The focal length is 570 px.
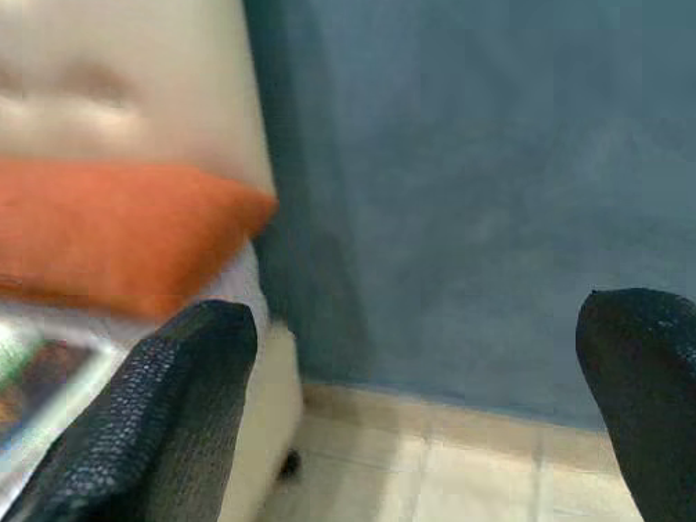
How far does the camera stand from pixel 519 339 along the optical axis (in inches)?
32.07

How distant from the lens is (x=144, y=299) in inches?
20.52

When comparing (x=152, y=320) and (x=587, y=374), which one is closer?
(x=587, y=374)

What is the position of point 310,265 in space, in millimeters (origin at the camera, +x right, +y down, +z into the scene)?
(-57, 7, 875)

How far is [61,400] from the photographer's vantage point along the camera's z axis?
1.720ft

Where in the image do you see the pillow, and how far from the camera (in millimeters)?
(72, 231), 572 millimeters

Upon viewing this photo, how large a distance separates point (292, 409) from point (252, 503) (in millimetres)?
158

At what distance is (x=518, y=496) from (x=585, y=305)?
35.39 inches

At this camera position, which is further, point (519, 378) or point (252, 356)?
point (519, 378)

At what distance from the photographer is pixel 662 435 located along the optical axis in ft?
0.234

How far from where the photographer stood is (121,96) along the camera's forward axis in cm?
71.7

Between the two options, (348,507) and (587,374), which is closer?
(587,374)

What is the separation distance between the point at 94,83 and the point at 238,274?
0.984 feet

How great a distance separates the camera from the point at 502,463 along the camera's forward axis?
92.5 cm

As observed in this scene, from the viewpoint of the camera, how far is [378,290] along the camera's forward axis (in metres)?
0.857

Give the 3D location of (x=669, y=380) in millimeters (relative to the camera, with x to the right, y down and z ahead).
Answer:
(42, 16, 69)

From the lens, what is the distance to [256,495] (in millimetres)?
792

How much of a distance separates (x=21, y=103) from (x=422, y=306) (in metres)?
0.630
